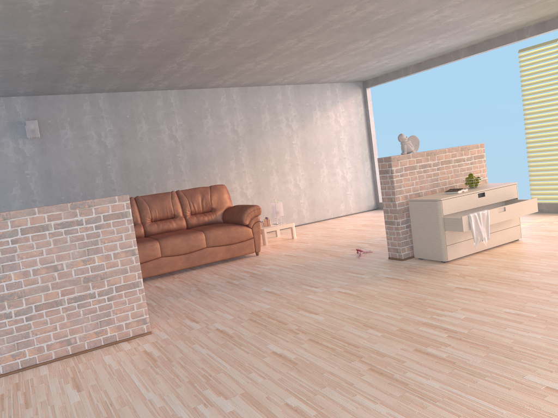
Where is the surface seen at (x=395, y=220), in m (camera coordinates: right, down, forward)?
(1.17, 0.12, 4.87)

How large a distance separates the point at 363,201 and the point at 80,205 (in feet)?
21.8

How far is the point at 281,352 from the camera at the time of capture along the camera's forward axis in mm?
2920

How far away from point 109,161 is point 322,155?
373cm

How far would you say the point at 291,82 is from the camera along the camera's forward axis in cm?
817

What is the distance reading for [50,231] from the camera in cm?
328

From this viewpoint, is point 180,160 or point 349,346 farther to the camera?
point 180,160

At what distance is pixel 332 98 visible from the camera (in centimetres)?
888

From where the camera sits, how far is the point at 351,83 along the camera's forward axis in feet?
29.8

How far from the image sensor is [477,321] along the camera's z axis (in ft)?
9.83

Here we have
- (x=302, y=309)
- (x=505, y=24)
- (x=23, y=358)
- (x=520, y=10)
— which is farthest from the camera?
(x=505, y=24)

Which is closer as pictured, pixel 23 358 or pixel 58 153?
pixel 23 358

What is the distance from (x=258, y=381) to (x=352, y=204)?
683 centimetres

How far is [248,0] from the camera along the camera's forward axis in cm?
390

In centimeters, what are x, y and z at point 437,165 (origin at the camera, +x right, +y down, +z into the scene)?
(167, -46, 509)

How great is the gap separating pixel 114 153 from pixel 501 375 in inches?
238

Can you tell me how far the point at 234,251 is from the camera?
19.8 feet

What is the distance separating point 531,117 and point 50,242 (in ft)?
19.9

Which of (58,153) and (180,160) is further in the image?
(180,160)

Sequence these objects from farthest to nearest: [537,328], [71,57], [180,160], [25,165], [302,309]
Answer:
[180,160], [25,165], [71,57], [302,309], [537,328]

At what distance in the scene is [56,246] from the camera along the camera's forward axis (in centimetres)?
330

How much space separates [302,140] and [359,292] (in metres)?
4.99

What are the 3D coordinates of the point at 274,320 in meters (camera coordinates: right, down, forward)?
(-0.03, 0.82, 3.55)
